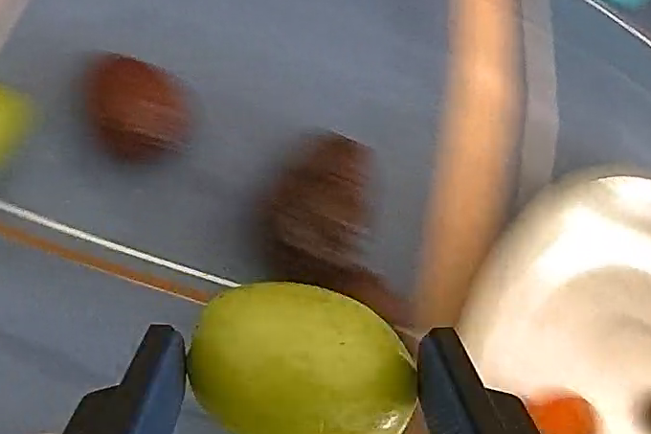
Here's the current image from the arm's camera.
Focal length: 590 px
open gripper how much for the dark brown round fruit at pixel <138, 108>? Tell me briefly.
3.4 cm or so.
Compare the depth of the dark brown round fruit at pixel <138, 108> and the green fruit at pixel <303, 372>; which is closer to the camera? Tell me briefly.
The green fruit, I think.
